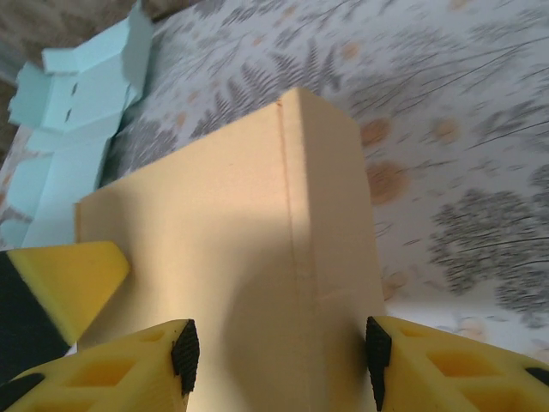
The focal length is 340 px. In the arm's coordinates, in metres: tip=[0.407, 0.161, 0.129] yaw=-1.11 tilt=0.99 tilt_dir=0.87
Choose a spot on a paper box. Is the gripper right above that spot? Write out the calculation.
Paper box: at (244, 231)
Where the gripper would land: (281, 333)
Error right in the image ≈ -0.005 m
Error up in the image ≈ 0.028 m
Image right, in the arm's axes = (cos(yaw), sin(yaw)) = (cos(-1.11), sin(-1.11)) = (0.445, -0.896)
Image up, in the arm's axes = (-sin(yaw), cos(yaw)) = (0.896, 0.445)
Move = error right × image right + error up × image up = -0.005 × (0.445, -0.896) + 0.028 × (0.896, 0.445) = (0.023, 0.017) m
Goal = tip + move = (0.407, 0.161) + (0.023, 0.017) = (0.430, 0.178) m
Length of the move = √(0.023² + 0.017²) = 0.029 m
Lined up (within 0.02 m)? 0.029 ≥ 0.02, so no
